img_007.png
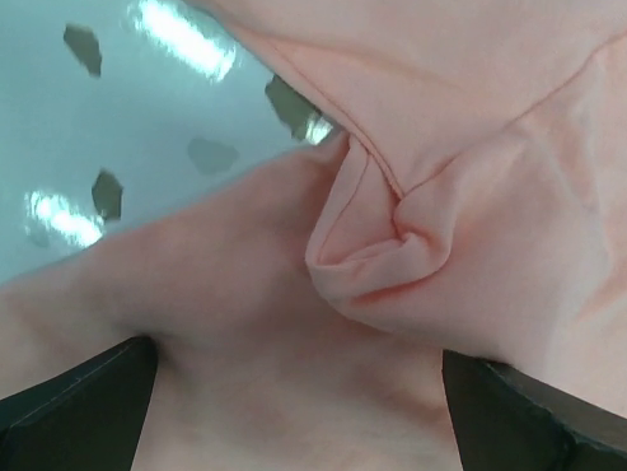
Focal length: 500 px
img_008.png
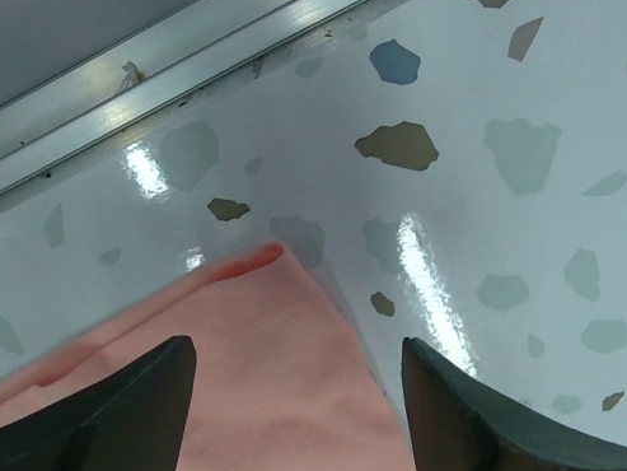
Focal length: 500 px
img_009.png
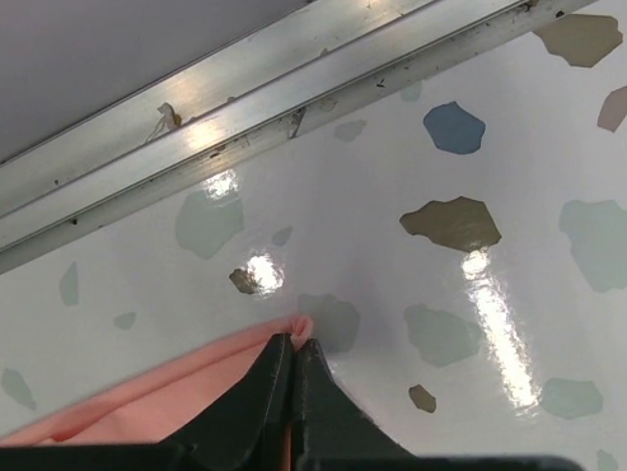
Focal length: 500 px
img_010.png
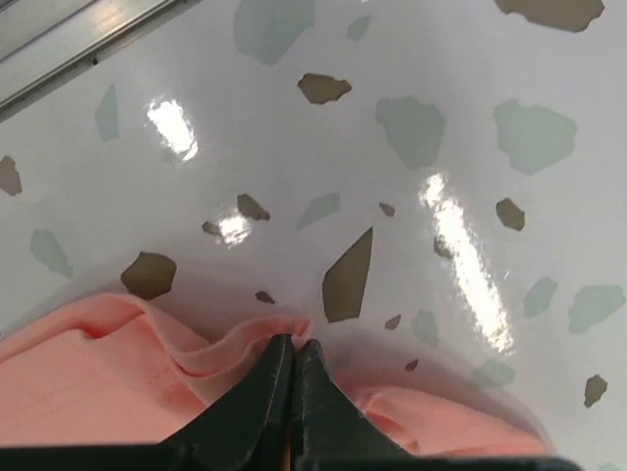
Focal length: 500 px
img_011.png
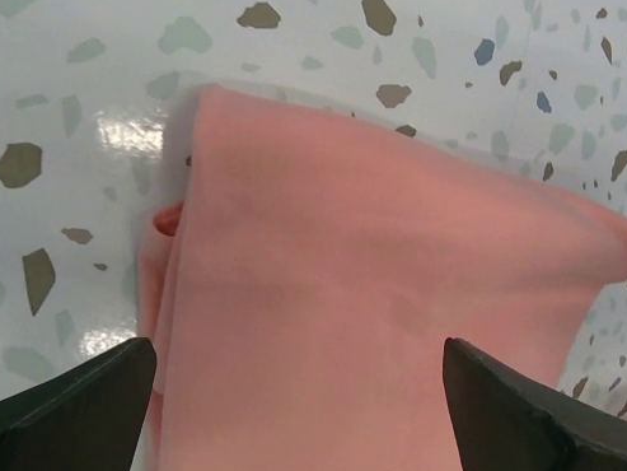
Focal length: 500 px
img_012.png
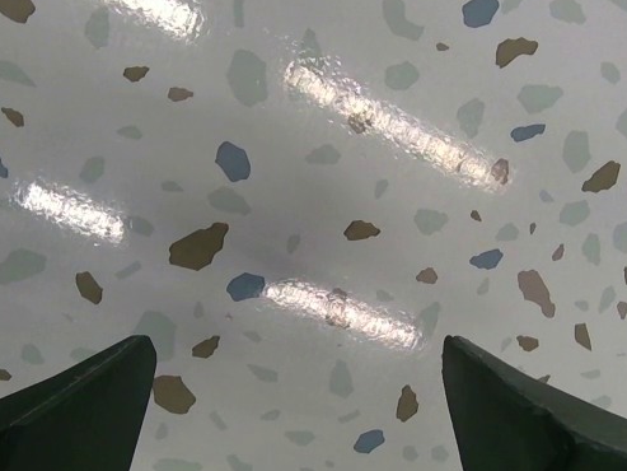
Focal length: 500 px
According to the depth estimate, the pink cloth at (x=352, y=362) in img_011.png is 242 mm from the camera.
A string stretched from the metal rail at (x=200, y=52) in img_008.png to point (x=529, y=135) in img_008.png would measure 112 mm.
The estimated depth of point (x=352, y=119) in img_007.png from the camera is 129 mm.
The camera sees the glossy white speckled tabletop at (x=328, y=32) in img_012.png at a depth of 190 mm.
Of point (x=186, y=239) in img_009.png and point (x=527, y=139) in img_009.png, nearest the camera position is point (x=527, y=139) in img_009.png.
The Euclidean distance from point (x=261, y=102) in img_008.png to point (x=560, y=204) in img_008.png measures 105 mm.
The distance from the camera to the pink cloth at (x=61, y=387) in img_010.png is 161 mm.
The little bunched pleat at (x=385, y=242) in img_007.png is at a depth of 132 mm.
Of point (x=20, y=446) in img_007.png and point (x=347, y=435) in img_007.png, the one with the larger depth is point (x=347, y=435) in img_007.png.
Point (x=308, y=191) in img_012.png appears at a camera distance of 202 mm.
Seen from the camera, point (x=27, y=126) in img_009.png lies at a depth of 193 mm.
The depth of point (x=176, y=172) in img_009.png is 157 mm.
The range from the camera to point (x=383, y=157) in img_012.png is 205 mm.
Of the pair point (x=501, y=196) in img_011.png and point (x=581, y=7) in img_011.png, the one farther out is point (x=581, y=7) in img_011.png.
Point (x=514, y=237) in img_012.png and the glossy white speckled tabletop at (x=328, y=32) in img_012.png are 120 mm apart.
